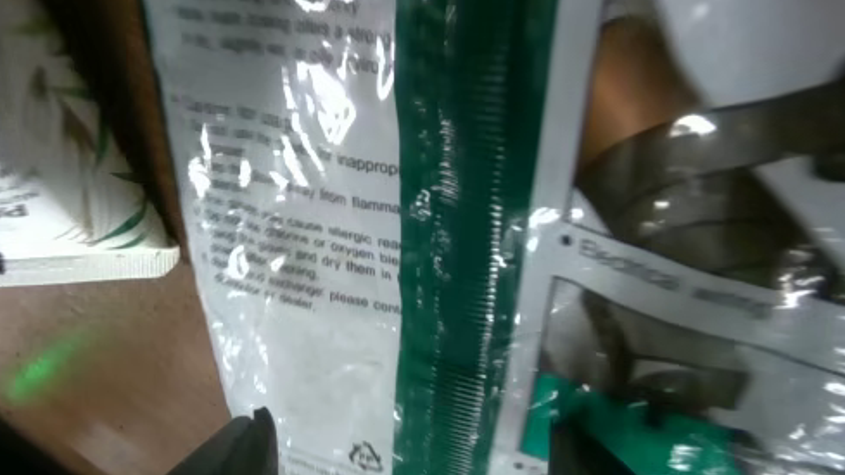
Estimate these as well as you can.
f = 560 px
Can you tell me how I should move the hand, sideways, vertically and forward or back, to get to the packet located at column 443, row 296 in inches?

0.3 inches right, 0.7 inches up, 0.8 inches forward.

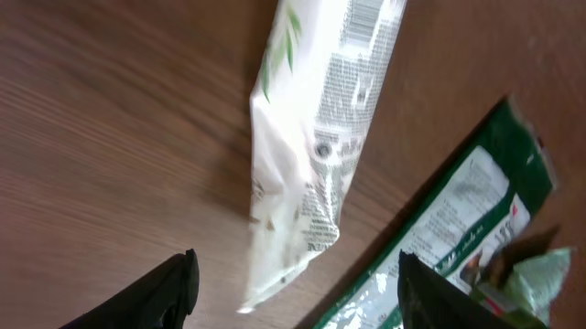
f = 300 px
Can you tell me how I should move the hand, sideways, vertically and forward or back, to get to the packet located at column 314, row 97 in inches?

0.4 inches right, 1.7 inches up, 2.5 inches forward.

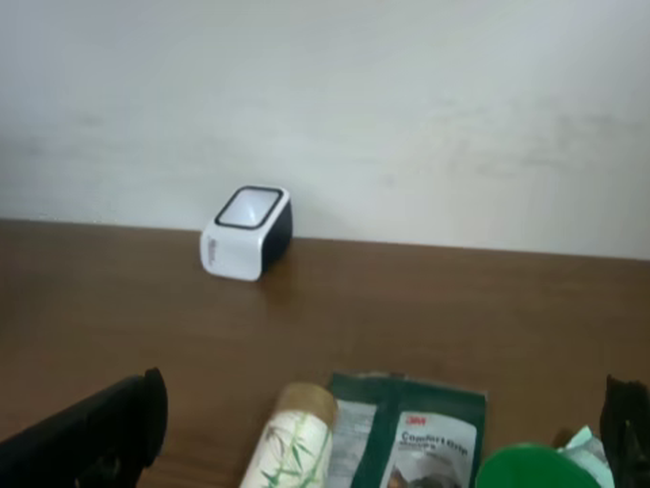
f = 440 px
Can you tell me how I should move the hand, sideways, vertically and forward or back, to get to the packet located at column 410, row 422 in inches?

1.1 inches right, 7.9 inches down, 7.2 inches forward.

